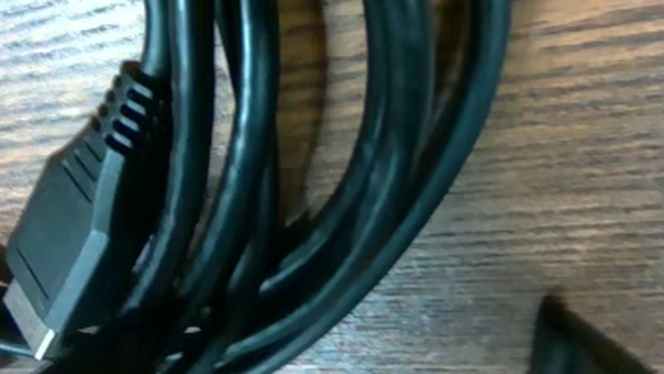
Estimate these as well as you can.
[INFO] the plug @ 94,202 lateral offset: left by 3.7 centimetres
[INFO] the plug @ 94,202 camera distance: 8.6 centimetres
[INFO] Tool tip up/down in camera frame to the plug @ 94,202: up
